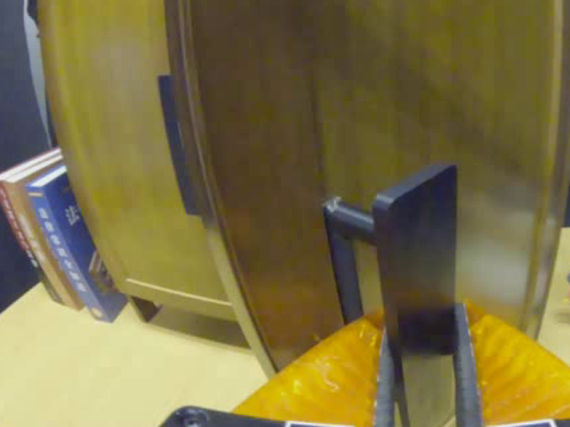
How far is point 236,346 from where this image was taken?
1.950 feet

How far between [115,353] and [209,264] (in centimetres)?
28.8

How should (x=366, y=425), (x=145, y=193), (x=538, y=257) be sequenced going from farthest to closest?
(x=145, y=193) → (x=538, y=257) → (x=366, y=425)

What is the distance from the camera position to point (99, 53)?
0.39 metres

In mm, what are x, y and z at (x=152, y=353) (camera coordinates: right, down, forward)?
(-213, 239, 594)

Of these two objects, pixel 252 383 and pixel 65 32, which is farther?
pixel 252 383

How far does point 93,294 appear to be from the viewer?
63.2 cm

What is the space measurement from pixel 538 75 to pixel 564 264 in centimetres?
52.2

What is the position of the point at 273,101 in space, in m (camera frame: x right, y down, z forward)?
(-0.004, -0.035, 0.116)

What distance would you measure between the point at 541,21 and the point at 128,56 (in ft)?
1.20

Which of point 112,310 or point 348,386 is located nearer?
point 348,386

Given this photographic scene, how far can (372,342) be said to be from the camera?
123 millimetres

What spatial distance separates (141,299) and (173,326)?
67 mm

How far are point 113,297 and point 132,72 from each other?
1.476 ft

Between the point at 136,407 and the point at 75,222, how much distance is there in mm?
298

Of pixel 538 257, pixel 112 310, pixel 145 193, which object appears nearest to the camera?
pixel 538 257

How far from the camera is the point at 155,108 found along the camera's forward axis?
39.5 centimetres

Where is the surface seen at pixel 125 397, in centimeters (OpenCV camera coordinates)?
(-24.1, 28.9, 51.3)

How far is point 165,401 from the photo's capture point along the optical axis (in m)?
0.51

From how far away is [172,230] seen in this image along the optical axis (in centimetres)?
47.5

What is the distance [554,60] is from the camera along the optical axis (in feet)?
0.78

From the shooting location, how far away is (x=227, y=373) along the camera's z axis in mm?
547

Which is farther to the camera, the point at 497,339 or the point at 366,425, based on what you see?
the point at 497,339
